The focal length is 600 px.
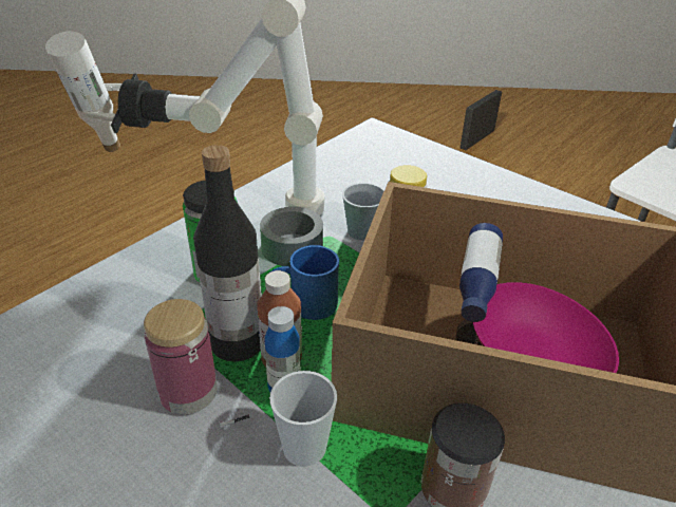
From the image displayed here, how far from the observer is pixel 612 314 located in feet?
2.94

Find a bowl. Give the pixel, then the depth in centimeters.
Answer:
(546, 327), 80.6 centimeters

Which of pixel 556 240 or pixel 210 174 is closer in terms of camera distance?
pixel 210 174

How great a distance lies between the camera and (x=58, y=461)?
0.70m

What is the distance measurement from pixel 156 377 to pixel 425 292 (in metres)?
0.42

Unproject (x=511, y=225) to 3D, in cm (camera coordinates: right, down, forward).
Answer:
(24.5, -3.9, 85.1)

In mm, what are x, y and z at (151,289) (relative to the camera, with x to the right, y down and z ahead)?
(-288, 56, 933)

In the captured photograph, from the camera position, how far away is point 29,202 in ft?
8.48

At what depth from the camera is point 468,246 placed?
0.79 m

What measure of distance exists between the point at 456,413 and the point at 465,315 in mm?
140

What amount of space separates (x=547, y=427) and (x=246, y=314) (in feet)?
1.25

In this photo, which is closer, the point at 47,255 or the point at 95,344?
the point at 95,344

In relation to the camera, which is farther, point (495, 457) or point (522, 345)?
point (522, 345)

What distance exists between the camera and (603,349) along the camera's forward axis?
2.481ft

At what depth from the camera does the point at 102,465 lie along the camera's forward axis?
696mm

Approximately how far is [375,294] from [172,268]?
33.6 cm

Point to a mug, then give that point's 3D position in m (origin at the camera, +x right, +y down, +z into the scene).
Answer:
[315,286], at (-0.032, 0.047, 0.849)

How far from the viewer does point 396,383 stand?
677 millimetres

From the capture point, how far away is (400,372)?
2.179ft

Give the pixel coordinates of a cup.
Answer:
[360,213]

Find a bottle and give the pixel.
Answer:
(281, 345)
